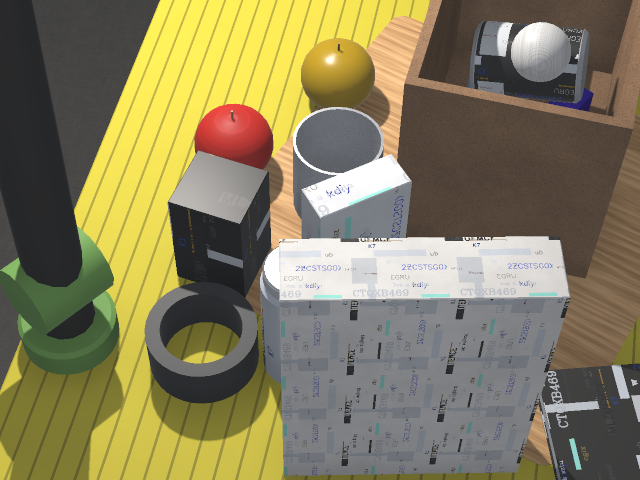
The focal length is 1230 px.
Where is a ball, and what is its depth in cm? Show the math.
Location: (540, 52)
Edges: (511, 52), (570, 52)
Apparent span = 570 - 511 = 59 px
True span: about 5.5 cm
Depth = focal length * true span / apparent span = 1230 * 5.5 / 59 = 114.7 cm
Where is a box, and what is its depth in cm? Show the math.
Location: (415, 351)
Edges: (281, 357), (553, 353)
Apparent span = sqrt((553 - 281)^2 + (357 - 353)^2) = 272 px
True span: about 20.7 cm
Depth = focal length * true span / apparent span = 1230 * 20.7 / 272 = 93.6 cm
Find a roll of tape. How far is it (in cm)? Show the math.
Location: (194, 311)
Edges: (198, 282), (205, 402)
Apparent span = sqrt((205 - 198)^2 + (402 - 282)^2) = 120 px
True span: about 11.3 cm
Depth = focal length * true span / apparent span = 1230 * 11.3 / 120 = 115.8 cm
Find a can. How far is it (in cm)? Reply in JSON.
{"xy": [506, 77], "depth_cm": 122.2}
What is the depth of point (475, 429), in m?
1.030
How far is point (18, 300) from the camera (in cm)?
109.1
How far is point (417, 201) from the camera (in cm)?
120.1
